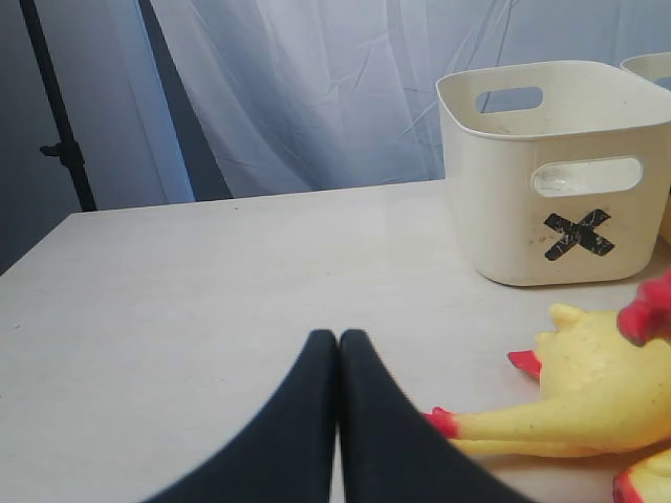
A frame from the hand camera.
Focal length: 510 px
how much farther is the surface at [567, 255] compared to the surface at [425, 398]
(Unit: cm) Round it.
8

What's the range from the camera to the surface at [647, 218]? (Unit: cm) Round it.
42

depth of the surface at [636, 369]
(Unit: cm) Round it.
26

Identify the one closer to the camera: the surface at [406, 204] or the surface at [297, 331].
surface at [297, 331]

